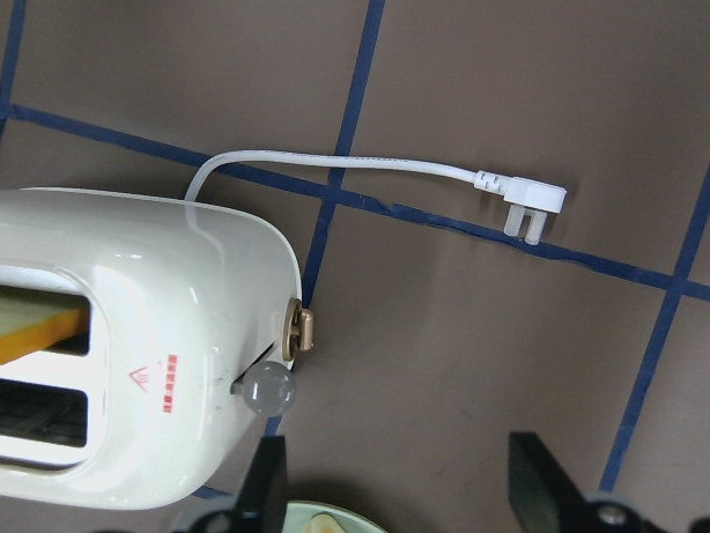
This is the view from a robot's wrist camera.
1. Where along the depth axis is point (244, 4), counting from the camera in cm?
approx. 35.2 centimetres
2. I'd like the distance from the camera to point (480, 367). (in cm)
approx. 36.8 centimetres
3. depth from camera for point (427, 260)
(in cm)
approx. 36.1 centimetres
